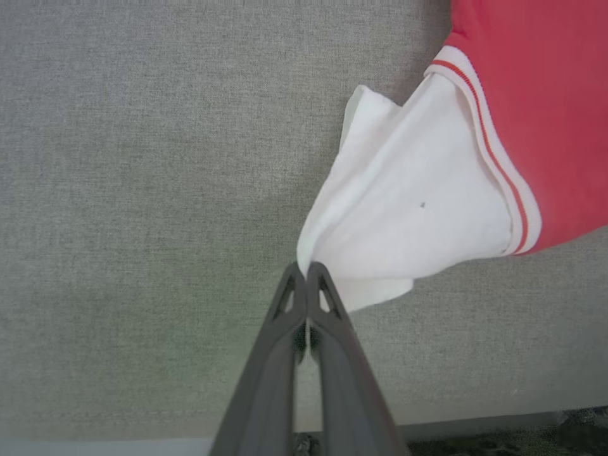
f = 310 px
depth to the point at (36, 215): 15.6 cm
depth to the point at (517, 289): 16.3 cm
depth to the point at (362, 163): 13.8 cm
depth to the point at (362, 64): 17.2 cm
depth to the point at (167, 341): 15.6 cm
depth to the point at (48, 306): 15.3 cm
